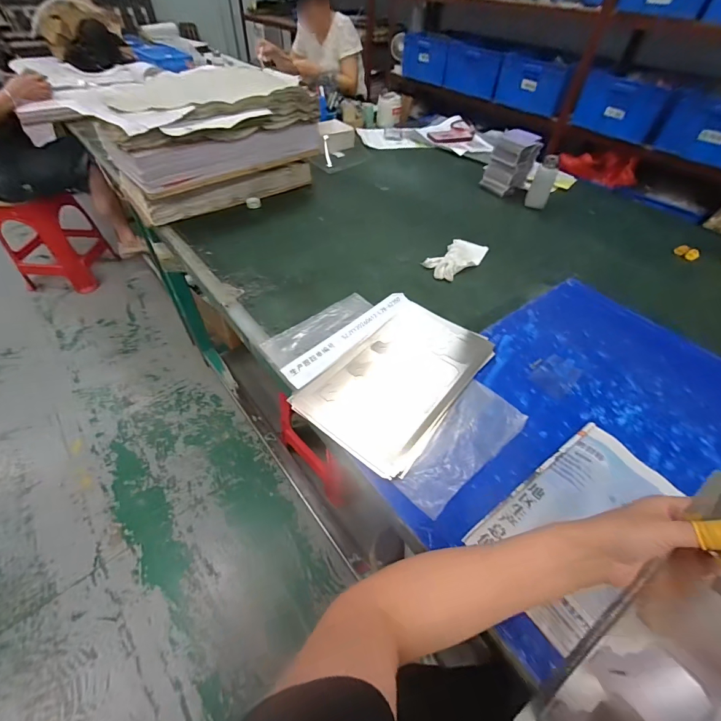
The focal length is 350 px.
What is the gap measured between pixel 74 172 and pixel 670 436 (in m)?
2.42

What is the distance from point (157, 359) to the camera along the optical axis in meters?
1.59

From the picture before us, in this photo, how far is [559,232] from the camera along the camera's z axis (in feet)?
2.91

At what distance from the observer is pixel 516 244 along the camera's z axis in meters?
0.84

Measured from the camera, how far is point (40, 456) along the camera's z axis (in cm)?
128.0

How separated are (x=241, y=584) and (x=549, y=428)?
3.258ft

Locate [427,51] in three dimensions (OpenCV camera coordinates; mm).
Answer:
(414, -1905, 2151)

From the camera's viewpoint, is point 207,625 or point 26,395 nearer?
point 207,625

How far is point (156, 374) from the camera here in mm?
1535

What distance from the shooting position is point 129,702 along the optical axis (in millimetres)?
855

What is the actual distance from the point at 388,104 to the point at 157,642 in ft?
6.31

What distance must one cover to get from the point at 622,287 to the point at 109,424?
68.19 inches

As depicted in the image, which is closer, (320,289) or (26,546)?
(320,289)

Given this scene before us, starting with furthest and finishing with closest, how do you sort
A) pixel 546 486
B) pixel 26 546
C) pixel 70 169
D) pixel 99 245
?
1. pixel 99 245
2. pixel 70 169
3. pixel 26 546
4. pixel 546 486

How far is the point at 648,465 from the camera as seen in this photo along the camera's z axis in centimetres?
48.2

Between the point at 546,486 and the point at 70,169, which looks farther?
the point at 70,169

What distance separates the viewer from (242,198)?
90.3cm

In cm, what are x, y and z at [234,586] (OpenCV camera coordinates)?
(-37.0, 66.7, 102.9)

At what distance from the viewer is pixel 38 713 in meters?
0.84

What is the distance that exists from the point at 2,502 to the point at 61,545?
289 mm

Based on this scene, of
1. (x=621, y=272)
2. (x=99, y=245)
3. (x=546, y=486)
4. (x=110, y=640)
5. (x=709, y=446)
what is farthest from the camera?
(x=99, y=245)

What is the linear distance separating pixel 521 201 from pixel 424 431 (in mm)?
813

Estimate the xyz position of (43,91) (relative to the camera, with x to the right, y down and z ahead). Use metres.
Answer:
(-1.279, -1.088, 1.411)
